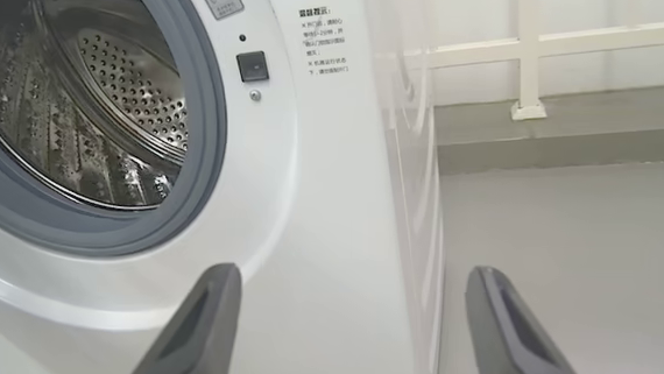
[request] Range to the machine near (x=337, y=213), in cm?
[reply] 46.6 cm
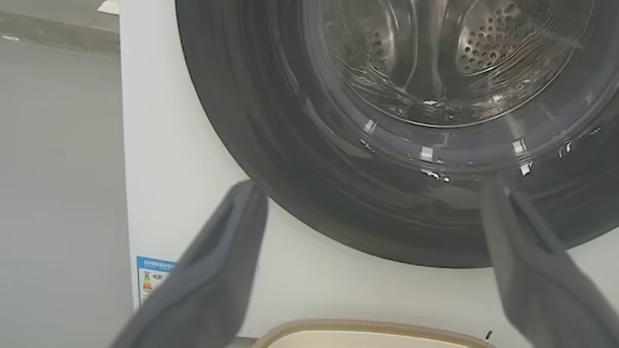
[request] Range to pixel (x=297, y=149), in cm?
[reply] 46.9 cm
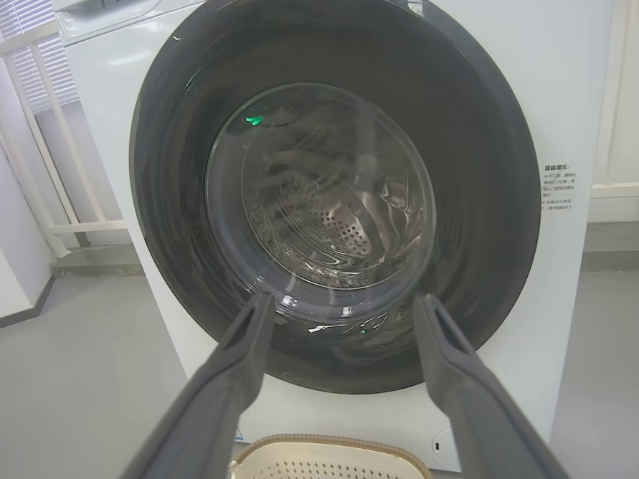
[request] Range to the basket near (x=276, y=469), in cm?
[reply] 52.1 cm
